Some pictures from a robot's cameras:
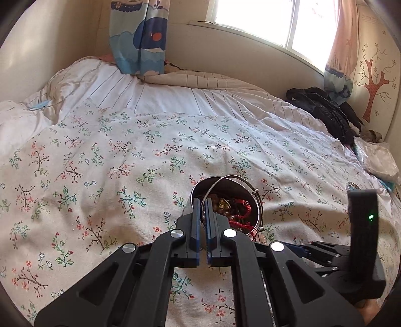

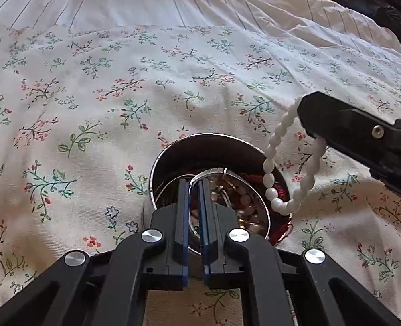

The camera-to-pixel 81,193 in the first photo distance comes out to 7.8 in.
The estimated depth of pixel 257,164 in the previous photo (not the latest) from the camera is 12.0 in.
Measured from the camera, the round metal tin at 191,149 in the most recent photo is 7.2 in away.
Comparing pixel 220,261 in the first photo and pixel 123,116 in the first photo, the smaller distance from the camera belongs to pixel 220,261 in the first photo.
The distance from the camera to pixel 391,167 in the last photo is 3.1 in.
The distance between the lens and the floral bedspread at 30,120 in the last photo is 8.3 in.
